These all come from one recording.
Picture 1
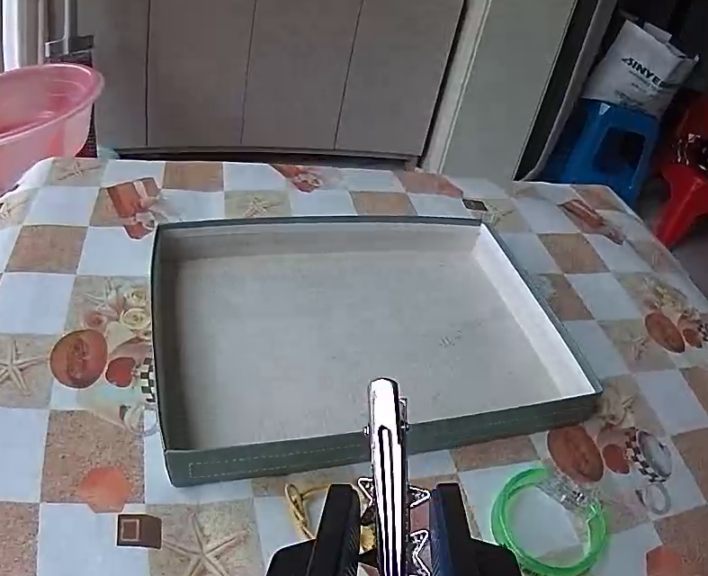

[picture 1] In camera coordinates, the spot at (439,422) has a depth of 12.3 inches.
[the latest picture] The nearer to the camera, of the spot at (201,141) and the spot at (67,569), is the spot at (67,569).
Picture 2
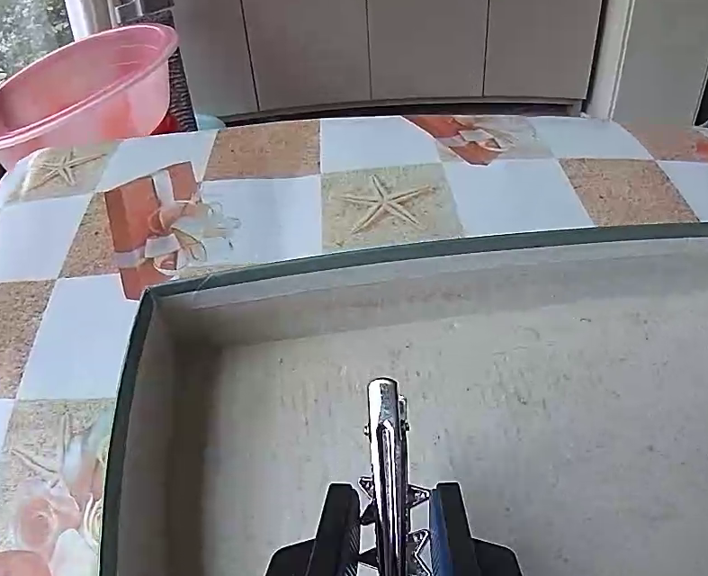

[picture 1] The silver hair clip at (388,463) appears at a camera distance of 4.9 inches.
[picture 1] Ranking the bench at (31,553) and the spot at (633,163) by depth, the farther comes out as the spot at (633,163).
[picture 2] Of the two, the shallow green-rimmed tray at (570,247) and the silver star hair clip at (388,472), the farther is the shallow green-rimmed tray.
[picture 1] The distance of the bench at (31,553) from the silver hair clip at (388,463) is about 9.0 inches.
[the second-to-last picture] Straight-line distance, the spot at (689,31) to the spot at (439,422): 86.6 inches.
